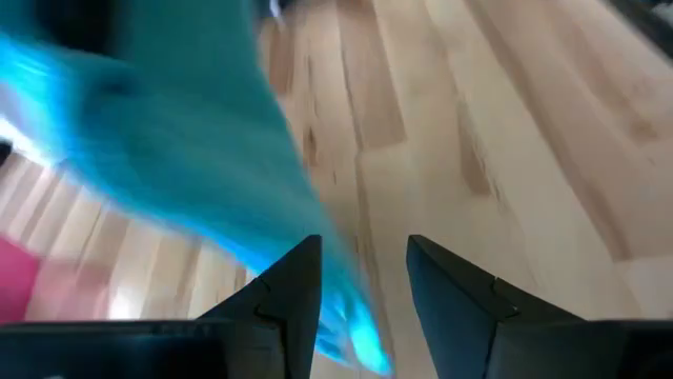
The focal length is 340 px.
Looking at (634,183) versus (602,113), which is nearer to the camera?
(634,183)

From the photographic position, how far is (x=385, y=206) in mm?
239

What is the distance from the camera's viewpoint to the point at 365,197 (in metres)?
0.248

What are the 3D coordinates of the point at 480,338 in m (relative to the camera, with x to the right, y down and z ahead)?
(0.027, 0.028, 0.064)

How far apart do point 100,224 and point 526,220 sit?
36.7 centimetres

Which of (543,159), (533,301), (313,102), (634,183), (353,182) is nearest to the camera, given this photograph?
(533,301)

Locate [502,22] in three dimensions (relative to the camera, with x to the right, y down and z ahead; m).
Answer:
(0.149, -0.155, 0.308)

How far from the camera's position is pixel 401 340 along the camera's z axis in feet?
0.615

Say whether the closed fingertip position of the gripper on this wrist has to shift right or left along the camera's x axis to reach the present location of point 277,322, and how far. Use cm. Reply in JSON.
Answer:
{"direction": "left", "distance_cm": 2.1}

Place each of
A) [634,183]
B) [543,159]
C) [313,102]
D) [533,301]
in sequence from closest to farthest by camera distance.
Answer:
[533,301] → [634,183] → [543,159] → [313,102]

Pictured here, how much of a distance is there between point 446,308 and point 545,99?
229 mm

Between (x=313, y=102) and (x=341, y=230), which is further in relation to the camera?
(x=313, y=102)

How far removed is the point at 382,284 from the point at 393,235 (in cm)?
3.4

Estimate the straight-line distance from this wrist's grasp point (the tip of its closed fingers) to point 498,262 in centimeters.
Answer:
11.9

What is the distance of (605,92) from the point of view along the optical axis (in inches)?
9.17

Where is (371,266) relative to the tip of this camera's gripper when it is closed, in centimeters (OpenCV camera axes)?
(1.1, 2.8, 10.7)

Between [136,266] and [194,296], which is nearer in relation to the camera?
[194,296]

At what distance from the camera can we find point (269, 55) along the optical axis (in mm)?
406

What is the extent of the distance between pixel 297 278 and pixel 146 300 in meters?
0.239

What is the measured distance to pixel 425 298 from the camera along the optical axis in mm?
90

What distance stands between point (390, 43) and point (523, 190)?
0.207 metres

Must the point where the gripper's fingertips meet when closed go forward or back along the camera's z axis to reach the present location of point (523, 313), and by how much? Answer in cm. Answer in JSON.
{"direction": "back", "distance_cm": 5.0}

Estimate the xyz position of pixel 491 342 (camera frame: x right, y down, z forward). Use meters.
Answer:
(0.027, 0.027, 0.060)

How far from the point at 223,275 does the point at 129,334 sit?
0.753 ft

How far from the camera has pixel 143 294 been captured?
26.3 centimetres

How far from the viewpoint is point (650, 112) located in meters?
0.215

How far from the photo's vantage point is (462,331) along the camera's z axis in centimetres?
7.1
